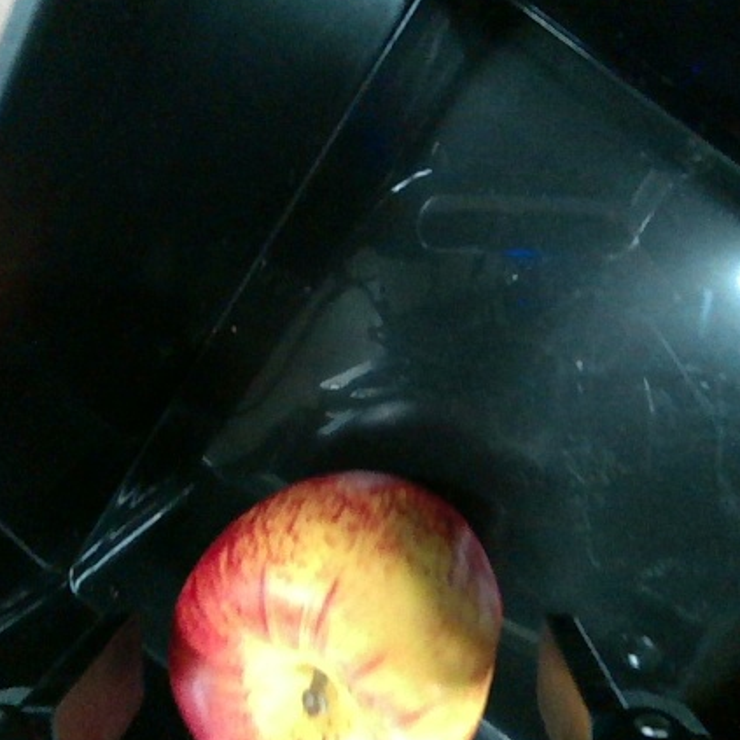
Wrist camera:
**in the cam frame, jaws up or down toward the red-and-yellow apple at pixel column 336, row 625
1: up
2: down**
1

**How far is the red-and-yellow apple at pixel column 336, row 625 from where the picture was taken?
1: 12.9 cm
2: 8.9 cm**
1

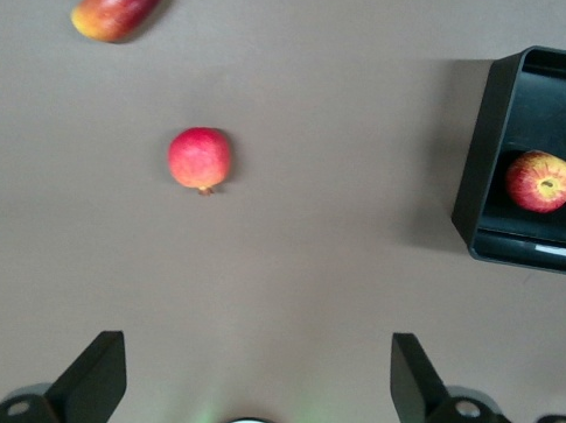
**in the cam frame, jaws up or down toward the all-red round fruit at pixel column 201, row 150
1: down
2: up**
2

**How far is the all-red round fruit at pixel column 201, row 150 from where the picture was taken?
1: 54.5 cm
2: 114.1 cm**
1

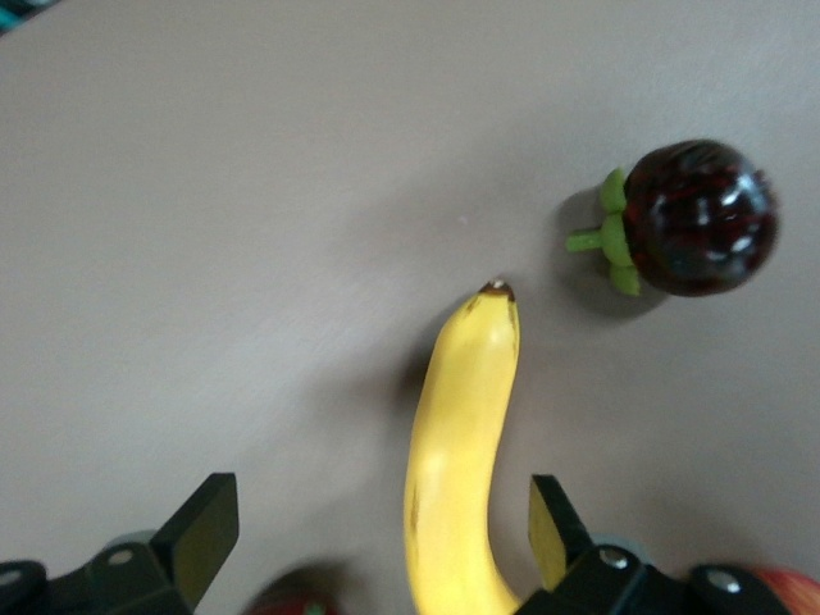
**in the cam frame, jaws up or down toward the banana at pixel column 456, row 579
1: down
2: up**
1

**How far is the banana at pixel column 456, row 579 from where the picture was taken?
1: 35.0 cm
2: 20.3 cm
3: 11.7 cm**
2

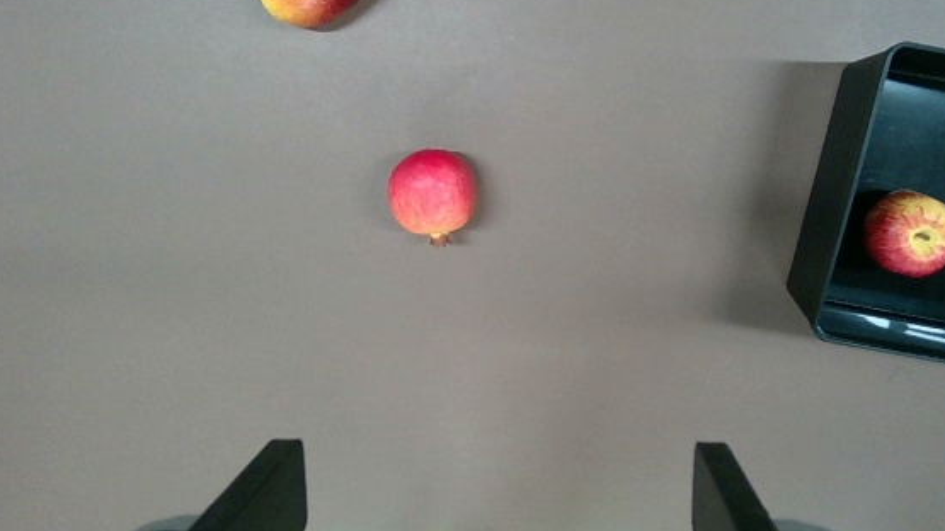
**in the cam frame, jaws up or down toward the all-red round fruit at pixel column 429, row 186
1: down
2: up**
2

**How far is the all-red round fruit at pixel column 429, row 186 from where the picture was taken?
1: 56.5 cm
2: 81.7 cm**
1

